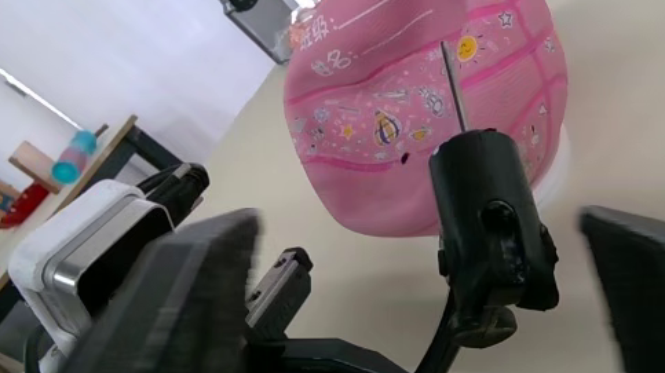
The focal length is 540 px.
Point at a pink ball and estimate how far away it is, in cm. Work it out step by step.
Position in the image: (368, 98)
Edge pixels: (295, 144), (551, 21)
Apparent size = √((551 − 295)² + (144 − 21)²) = 284 px
Real size ≈ 16.2 cm
Depth = focal length × real size / apparent size = 540 × 16.2 / 284 = 30.8 cm
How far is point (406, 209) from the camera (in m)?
0.275
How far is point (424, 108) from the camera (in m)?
0.300
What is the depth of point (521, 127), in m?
0.255
